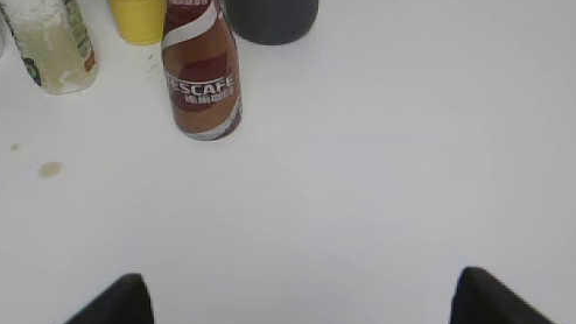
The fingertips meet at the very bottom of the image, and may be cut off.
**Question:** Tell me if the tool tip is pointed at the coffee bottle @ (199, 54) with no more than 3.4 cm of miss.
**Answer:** no

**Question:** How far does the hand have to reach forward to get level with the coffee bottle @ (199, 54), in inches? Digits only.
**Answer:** 12.0

